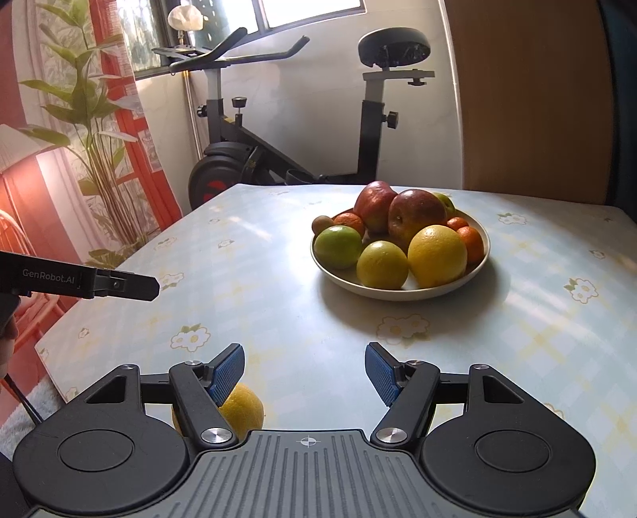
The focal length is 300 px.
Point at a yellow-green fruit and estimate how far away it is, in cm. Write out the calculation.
Position in the image: (382, 265)
Endpoints: (357, 261), (408, 269)
Span in the image = √((408 - 357)² + (269 - 261)²) = 52 px
Physical span ≈ 4.7 cm
Distance from the camera = focal length × physical span / span in the image = 300 × 4.7 / 52 = 27.1 cm
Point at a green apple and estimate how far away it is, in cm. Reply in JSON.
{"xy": [338, 247], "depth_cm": 29.4}
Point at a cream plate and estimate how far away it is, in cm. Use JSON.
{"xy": [398, 293], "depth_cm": 23.5}
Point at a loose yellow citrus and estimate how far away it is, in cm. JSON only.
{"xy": [243, 406], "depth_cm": 15.8}
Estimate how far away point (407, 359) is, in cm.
21.2
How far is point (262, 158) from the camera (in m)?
0.977
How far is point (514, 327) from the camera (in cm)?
20.3
